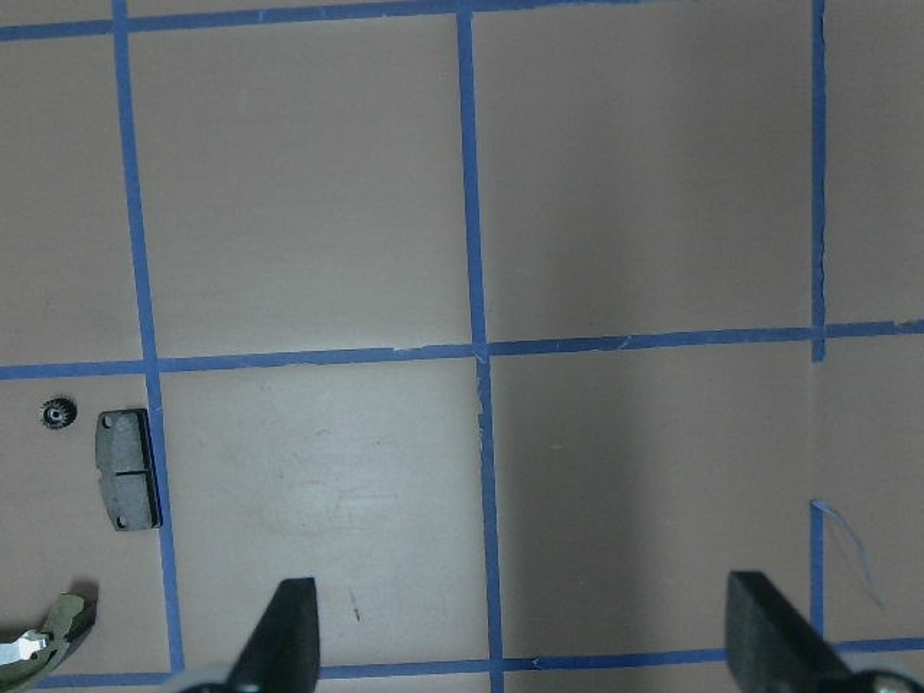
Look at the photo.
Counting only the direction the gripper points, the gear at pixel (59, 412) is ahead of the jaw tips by 322 mm.
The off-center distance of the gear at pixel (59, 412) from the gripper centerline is 310 mm left.
